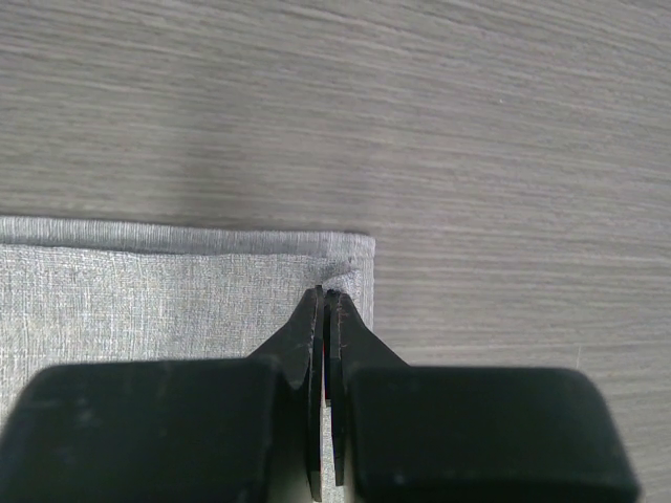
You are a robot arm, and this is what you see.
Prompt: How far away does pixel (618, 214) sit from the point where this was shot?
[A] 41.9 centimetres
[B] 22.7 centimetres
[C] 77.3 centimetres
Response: [B]

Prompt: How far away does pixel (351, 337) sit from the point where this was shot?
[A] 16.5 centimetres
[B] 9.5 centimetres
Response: [B]

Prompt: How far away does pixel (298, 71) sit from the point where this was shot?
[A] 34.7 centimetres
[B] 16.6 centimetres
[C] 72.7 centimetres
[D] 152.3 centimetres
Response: [B]

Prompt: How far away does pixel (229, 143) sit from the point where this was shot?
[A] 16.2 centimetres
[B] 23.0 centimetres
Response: [A]

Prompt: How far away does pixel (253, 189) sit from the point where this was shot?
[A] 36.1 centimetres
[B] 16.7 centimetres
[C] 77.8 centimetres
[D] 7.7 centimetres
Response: [B]

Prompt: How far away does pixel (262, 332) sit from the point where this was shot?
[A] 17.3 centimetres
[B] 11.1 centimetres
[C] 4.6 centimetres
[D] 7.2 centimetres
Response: [A]

